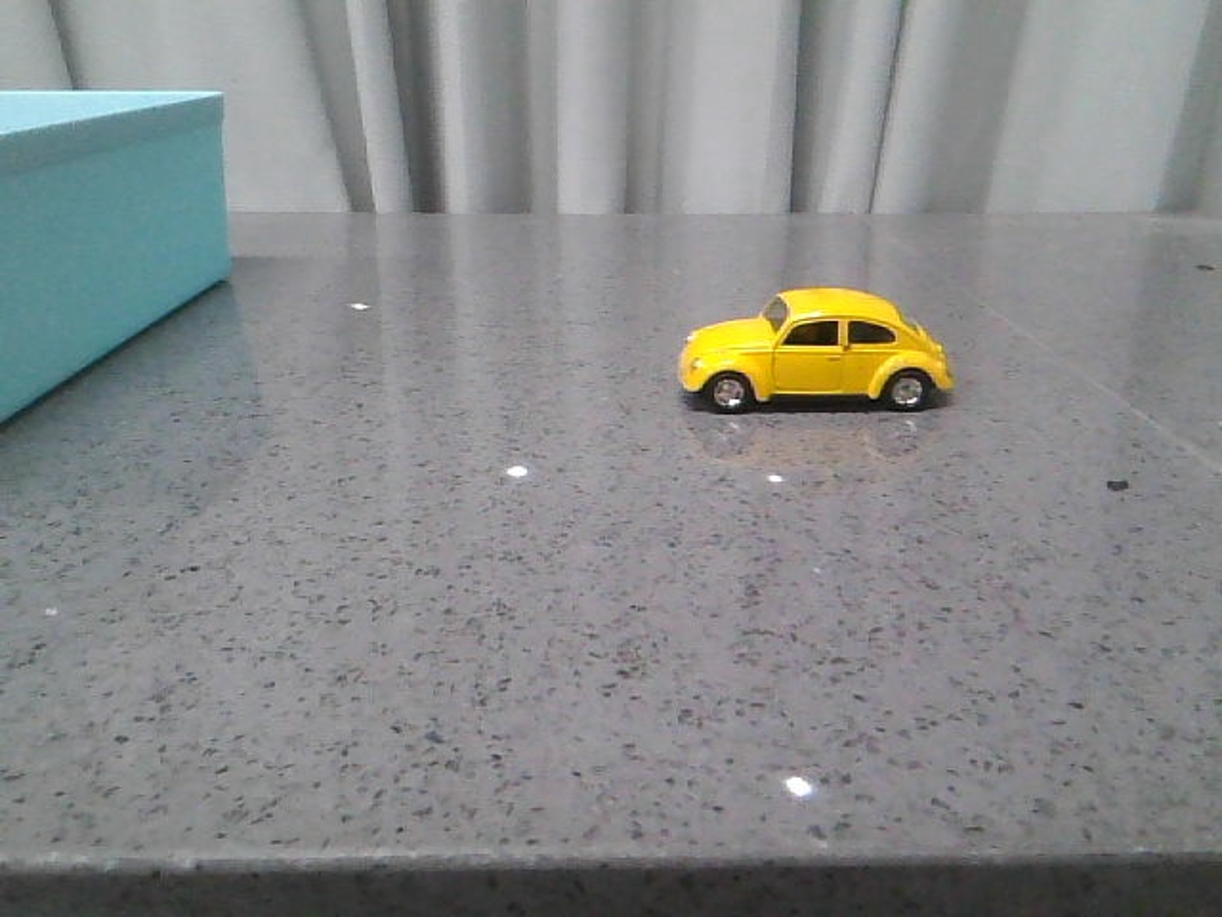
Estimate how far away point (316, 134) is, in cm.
73.0
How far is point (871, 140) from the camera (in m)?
0.732
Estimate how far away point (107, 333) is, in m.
0.412
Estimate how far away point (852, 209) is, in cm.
75.0
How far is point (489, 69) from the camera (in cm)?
74.0
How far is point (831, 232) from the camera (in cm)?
75.4
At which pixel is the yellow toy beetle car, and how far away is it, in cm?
(825, 339), 35.4 cm
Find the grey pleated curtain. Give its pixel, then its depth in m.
(335, 107), 0.789 m
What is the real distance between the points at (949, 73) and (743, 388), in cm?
50.1
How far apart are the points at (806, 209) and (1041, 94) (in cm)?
21.3
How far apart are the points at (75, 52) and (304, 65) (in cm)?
18.2
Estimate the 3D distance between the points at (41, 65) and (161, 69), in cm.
8.1
